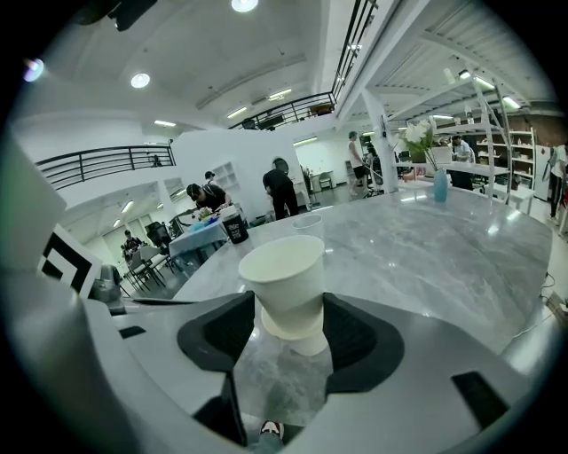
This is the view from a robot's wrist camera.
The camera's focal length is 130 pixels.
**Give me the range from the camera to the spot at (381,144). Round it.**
7 feet

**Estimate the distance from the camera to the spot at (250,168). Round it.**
11 feet

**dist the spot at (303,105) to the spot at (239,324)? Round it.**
21 feet

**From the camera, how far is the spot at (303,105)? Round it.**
13 feet

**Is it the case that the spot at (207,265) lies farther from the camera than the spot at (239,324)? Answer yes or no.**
Yes

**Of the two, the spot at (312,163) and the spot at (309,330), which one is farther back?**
The spot at (312,163)

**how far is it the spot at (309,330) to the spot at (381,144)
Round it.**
10 feet

